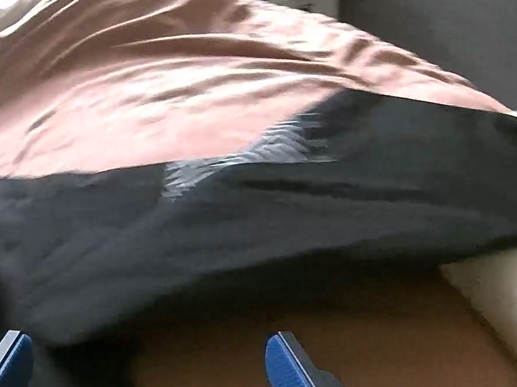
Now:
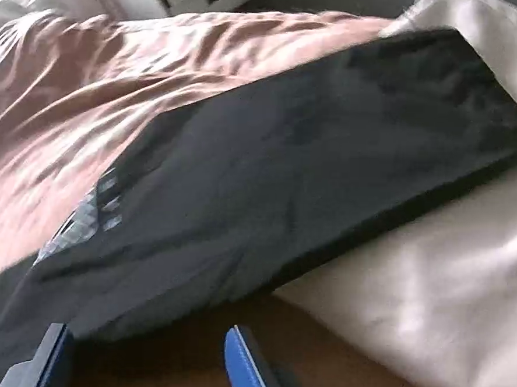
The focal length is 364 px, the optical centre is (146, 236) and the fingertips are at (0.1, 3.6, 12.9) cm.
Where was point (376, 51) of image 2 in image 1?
[514, 125]
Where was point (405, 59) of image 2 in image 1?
out of view
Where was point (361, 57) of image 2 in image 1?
[503, 124]
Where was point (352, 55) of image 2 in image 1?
[498, 119]
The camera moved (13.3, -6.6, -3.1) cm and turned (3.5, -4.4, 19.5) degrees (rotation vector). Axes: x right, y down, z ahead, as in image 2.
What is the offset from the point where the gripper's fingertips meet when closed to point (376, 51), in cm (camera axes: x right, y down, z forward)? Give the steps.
Match in image 1: (514, 125)
Lens distortion: too large to triangulate
Estimated depth ≈ 19.0 cm
Right of the camera ≈ 16.0 cm
Down from the camera ≈ -12.9 cm
From the fingertips = (right, down, depth) - fingertips = (16.0, -12.9, 19.0) - (0.1, 3.6, 12.9) = (15.9, -16.5, 6.1) cm
Would closing now pinch that exact spot? no
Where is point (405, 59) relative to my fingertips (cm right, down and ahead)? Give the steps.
Match in image 1: out of view, so can't triangulate
Estimated depth ≈ 17.6 cm
Right of the camera ≈ 17.5 cm
Down from the camera ≈ -12.0 cm
From the fingertips = (right, down, depth) - fingertips = (17.5, -12.0, 17.6) - (0.1, 3.6, 12.9) = (17.4, -15.6, 4.7) cm
Would closing now pinch that exact spot? no
